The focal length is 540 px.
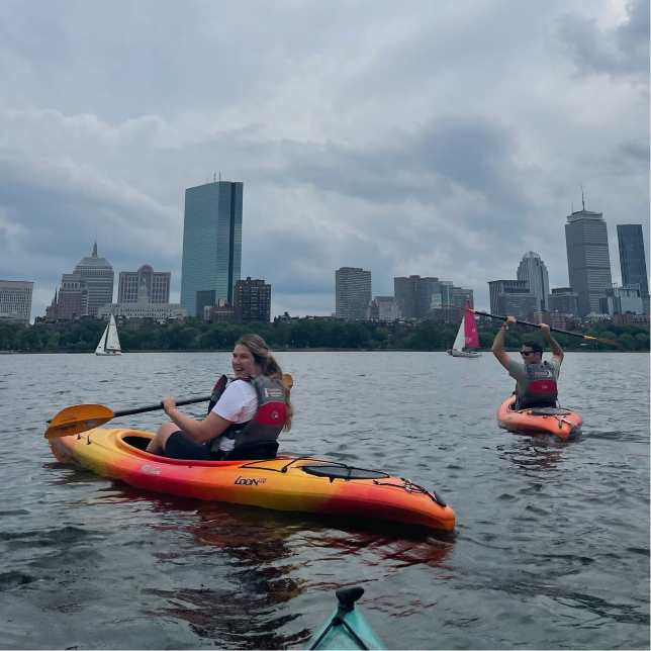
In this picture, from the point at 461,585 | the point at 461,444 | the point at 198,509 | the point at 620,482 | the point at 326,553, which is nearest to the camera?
the point at 461,585

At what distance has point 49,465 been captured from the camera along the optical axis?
341 inches

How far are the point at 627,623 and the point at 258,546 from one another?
293 centimetres

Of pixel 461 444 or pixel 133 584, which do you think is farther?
pixel 461 444

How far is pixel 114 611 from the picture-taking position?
3.63 metres

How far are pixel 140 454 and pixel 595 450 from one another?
7.61 meters

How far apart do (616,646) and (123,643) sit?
2847mm

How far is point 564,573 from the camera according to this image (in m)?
4.19

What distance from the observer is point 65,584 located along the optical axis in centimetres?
406

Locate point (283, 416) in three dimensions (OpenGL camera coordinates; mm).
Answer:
(-486, -1060, -6309)

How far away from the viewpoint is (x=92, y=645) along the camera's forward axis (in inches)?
125

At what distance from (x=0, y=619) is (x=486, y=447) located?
8.39m

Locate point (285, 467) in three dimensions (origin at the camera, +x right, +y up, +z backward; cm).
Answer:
(-44, -157, -604)

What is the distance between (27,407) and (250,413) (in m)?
13.9

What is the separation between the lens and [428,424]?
13.7 meters

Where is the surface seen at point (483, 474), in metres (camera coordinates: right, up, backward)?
(2.28, -2.15, -7.86)

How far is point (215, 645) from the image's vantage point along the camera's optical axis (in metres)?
3.15

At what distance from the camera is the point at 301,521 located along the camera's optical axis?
18.4ft

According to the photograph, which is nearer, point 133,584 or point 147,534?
point 133,584

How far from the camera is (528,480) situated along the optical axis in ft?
24.2

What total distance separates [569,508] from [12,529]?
582 cm

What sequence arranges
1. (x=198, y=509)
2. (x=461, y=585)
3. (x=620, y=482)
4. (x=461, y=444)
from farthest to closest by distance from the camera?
(x=461, y=444)
(x=620, y=482)
(x=198, y=509)
(x=461, y=585)

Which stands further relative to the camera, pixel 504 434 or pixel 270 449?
pixel 504 434
